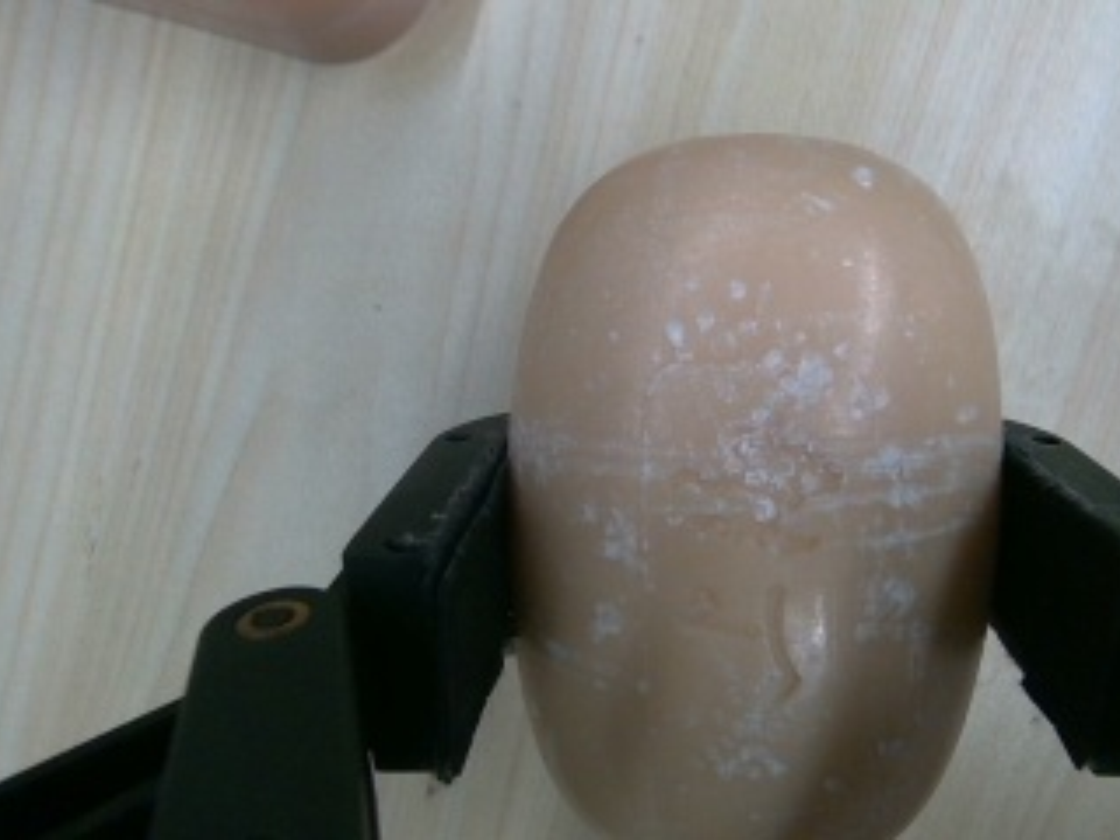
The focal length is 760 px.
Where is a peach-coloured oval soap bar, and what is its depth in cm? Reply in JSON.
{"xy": [754, 407], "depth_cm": 7.2}
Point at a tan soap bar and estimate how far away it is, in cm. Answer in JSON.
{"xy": [358, 33], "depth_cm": 13.7}
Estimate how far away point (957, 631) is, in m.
0.080
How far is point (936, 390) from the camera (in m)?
0.075
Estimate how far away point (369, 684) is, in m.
0.069
